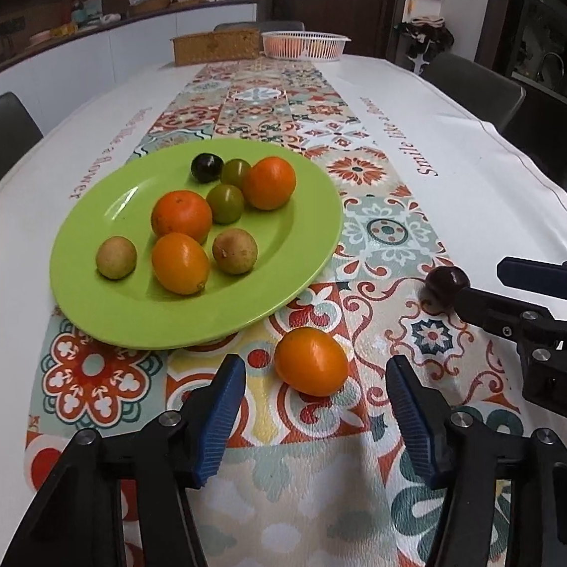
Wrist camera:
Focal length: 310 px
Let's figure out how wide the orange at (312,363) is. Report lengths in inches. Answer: 1.3 in
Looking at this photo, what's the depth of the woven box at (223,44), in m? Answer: 0.644 m
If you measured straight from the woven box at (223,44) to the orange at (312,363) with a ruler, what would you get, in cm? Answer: 91.5 cm
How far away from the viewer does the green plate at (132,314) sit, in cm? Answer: 14.5 cm
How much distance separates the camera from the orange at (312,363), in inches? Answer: 5.1 in
